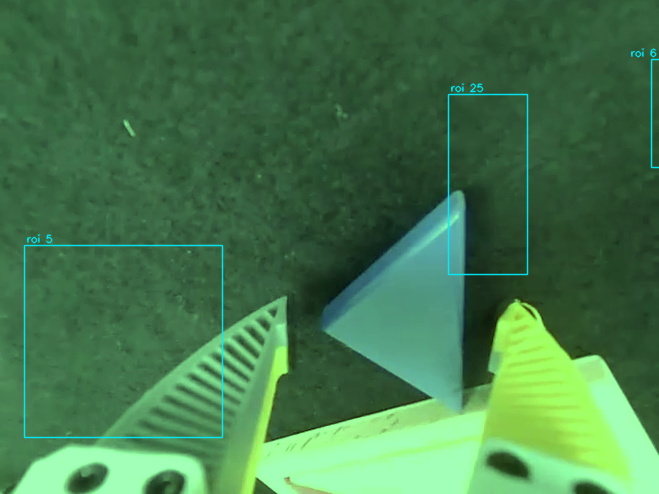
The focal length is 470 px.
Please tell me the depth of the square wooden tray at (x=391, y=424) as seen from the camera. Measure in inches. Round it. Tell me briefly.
Roughly 6 inches from the viewpoint.
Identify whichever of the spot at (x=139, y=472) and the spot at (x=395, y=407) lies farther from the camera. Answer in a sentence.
I'd go with the spot at (x=395, y=407).
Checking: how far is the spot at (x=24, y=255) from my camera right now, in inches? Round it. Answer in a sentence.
It's 5 inches away.
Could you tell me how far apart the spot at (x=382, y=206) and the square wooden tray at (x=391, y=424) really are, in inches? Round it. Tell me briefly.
Around 3 inches, point to point.
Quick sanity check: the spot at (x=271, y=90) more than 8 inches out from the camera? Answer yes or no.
No
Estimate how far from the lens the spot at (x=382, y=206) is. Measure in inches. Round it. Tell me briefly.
About 4 inches.
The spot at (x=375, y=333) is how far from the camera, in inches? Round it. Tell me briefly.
5 inches from the camera.
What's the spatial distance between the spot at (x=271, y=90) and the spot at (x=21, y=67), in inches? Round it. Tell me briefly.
About 2 inches apart.
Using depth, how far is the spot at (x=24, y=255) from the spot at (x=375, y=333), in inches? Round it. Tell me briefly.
Close to 4 inches.
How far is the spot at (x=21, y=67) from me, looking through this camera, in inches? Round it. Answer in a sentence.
The depth is 4 inches.
